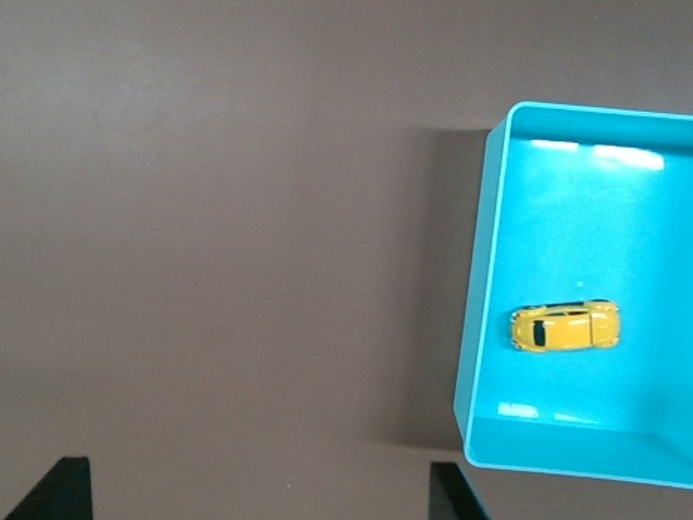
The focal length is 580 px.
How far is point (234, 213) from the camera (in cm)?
60.2
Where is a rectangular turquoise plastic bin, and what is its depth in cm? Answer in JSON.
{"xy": [635, 209], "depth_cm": 57.8}
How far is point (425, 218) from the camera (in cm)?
59.2
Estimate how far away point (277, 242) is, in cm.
60.2
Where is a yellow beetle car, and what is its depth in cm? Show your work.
Pixel: (565, 325)
Edge pixels: (511, 330), (619, 322)
Apparent size = sqrt((619 - 511)^2 + (330 - 322)^2) = 108 px
True size ≈ 10.3 cm
Distance from the camera = focal length * true size / apparent size = 580 * 10.3 / 108 = 55.3 cm
